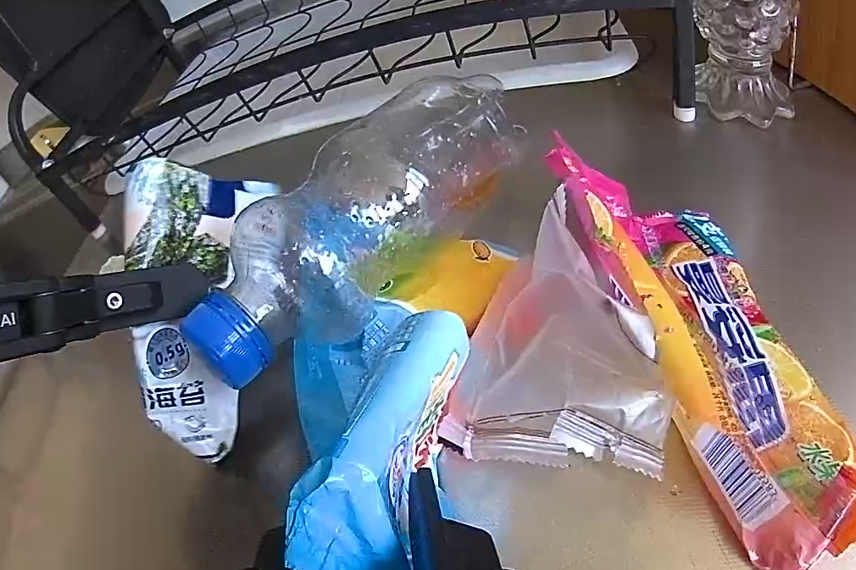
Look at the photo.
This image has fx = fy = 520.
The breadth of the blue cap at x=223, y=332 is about 1.9 centimetres.
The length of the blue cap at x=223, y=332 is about 2.8 centimetres.
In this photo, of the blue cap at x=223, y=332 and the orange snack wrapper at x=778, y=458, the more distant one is the blue cap.
